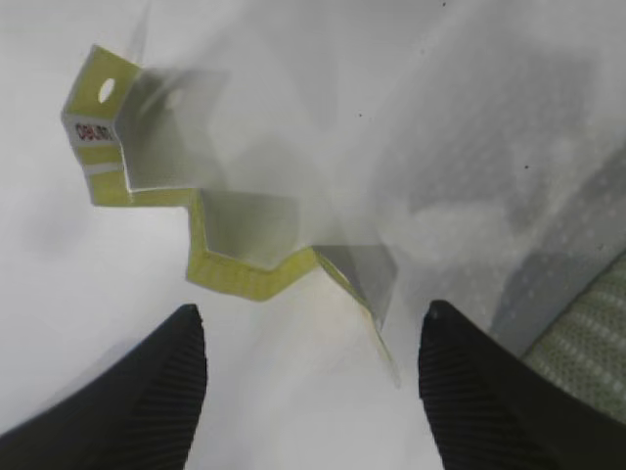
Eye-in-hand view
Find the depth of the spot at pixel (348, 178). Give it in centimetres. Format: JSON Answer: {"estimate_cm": 17.4}
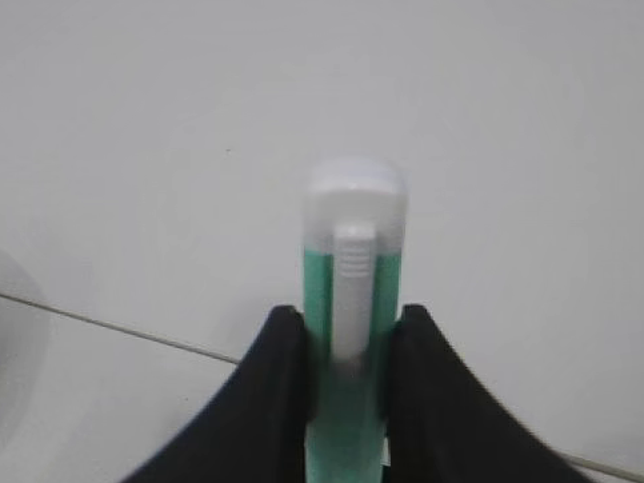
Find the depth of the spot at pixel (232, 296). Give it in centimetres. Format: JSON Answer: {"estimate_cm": 40.5}
